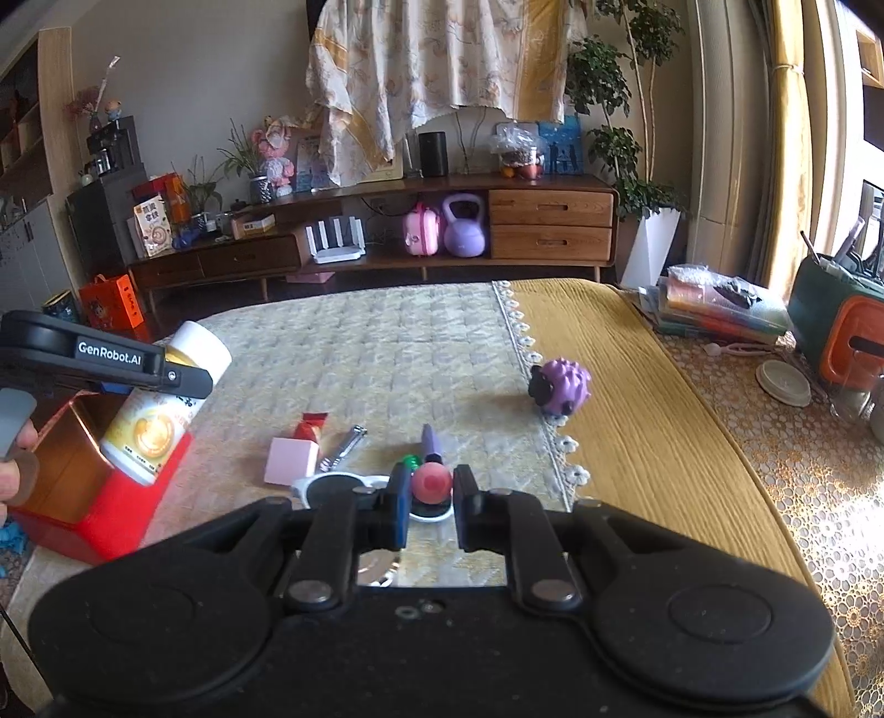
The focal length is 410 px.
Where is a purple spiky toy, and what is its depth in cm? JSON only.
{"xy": [560, 386], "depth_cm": 34.6}
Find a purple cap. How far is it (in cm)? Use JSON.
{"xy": [431, 442], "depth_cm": 32.7}
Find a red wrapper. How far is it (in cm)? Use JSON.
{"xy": [309, 426], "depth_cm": 35.7}
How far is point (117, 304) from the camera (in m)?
1.796
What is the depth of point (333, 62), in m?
1.344
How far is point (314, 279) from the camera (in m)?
1.974
